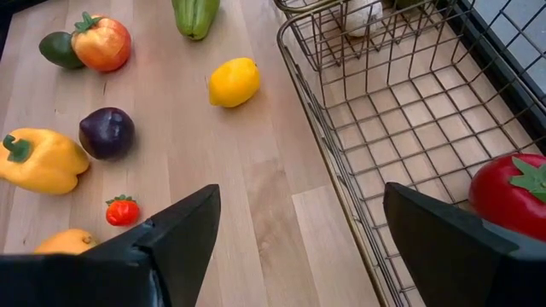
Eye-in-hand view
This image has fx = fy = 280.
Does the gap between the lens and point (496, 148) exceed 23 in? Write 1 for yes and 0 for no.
0
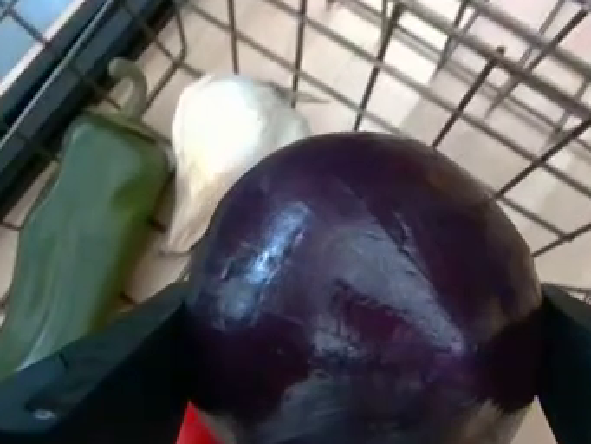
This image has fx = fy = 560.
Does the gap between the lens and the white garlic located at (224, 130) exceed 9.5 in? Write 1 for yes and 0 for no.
0
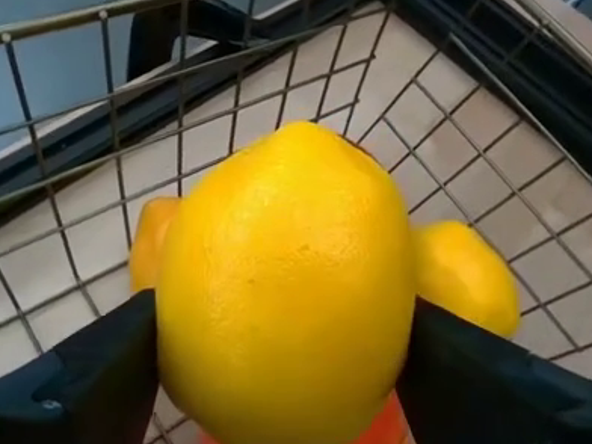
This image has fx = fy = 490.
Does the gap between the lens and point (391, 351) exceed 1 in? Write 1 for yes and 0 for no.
1
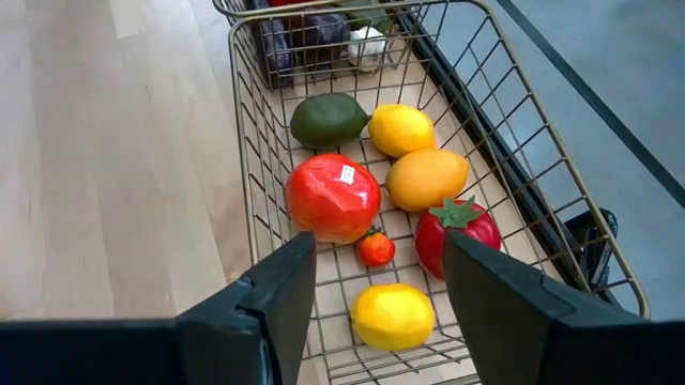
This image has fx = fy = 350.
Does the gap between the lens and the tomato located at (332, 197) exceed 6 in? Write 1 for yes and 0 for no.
1
